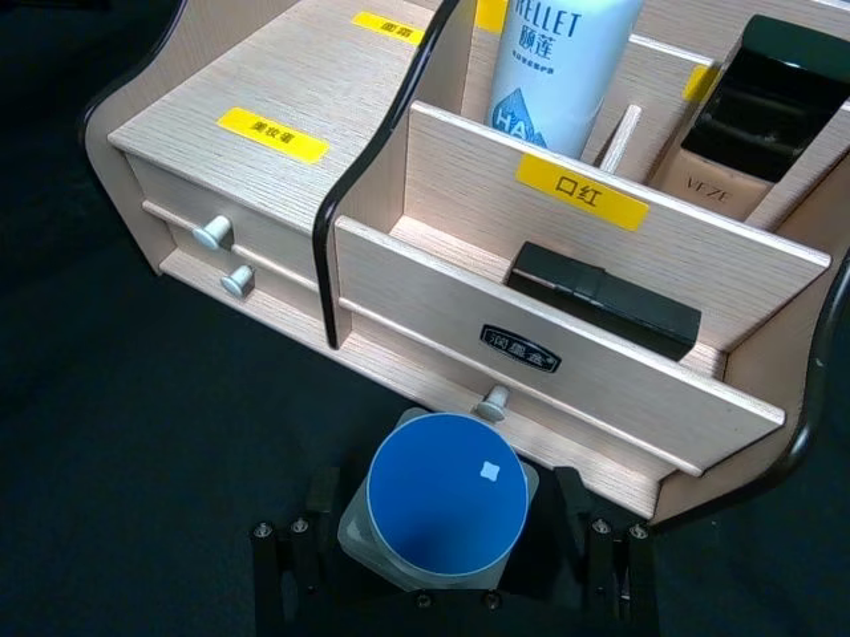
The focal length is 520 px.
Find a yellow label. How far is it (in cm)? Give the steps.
Position in the image: (583, 190)
Opposite edges: (519, 165), (644, 220)
Size in the image = √((644 - 519)² + (220 - 165)²) = 137 px
True size ≈ 5.1 cm
Depth = focal length · true size / size in the image = 520 · 5.1 / 137 = 19.4 cm
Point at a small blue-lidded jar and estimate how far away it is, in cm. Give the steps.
Position in the image: (444, 494)
Opposite edges: (369, 466), (516, 543)
Size in the image = √((516 - 369)² + (543 - 466)²) = 166 px
True size ≈ 5.3 cm
Depth = focal length · true size / size in the image = 520 · 5.3 / 166 = 16.6 cm
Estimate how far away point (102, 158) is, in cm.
21.6
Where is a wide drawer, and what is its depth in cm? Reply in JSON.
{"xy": [566, 421], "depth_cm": 22.1}
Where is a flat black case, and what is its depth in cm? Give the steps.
Position in the image: (606, 299)
Opposite edges: (513, 260), (694, 339)
Size in the image = √((694 - 513)² + (339 - 260)²) = 197 px
True size ≈ 7.7 cm
Depth = focal length · true size / size in the image = 520 · 7.7 / 197 = 20.3 cm
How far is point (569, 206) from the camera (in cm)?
20.2
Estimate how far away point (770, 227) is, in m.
0.23
